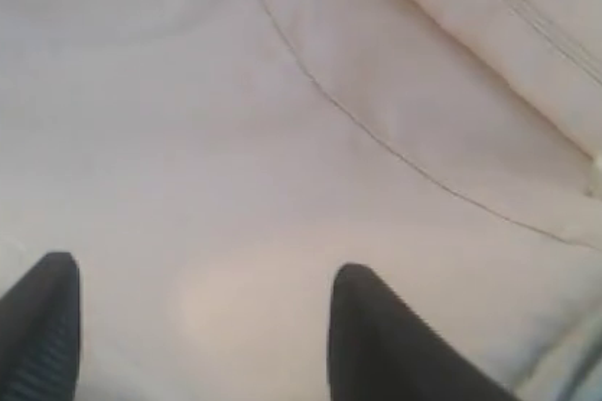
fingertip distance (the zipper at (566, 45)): 31 cm
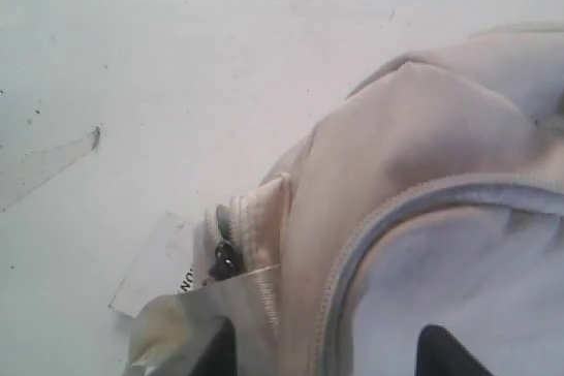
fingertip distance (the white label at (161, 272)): 22 cm
